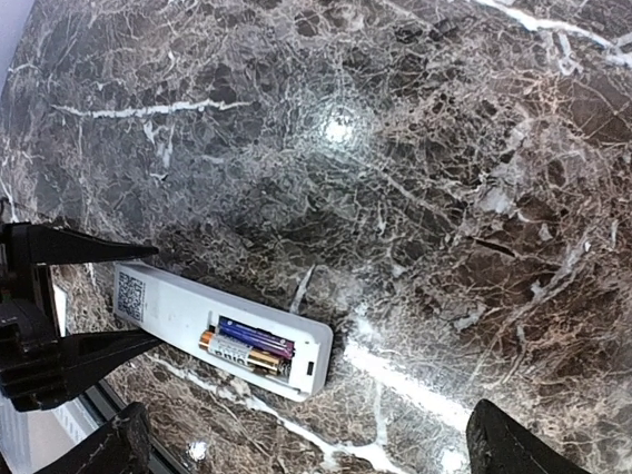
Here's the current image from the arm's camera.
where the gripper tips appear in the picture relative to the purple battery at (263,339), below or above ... below
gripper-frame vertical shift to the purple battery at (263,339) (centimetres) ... 3.1 down
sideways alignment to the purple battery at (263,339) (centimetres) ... 2.2 left
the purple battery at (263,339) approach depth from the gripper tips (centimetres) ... 7.2
